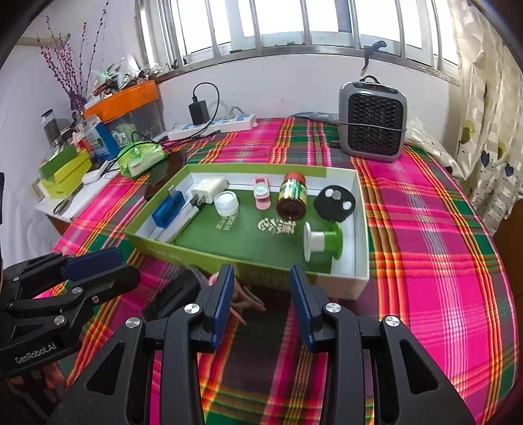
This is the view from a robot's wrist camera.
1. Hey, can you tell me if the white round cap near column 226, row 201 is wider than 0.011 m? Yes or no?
Yes.
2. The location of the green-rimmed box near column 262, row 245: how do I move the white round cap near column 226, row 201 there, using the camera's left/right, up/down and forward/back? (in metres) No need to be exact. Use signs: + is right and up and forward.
0.04, -0.05, -0.03
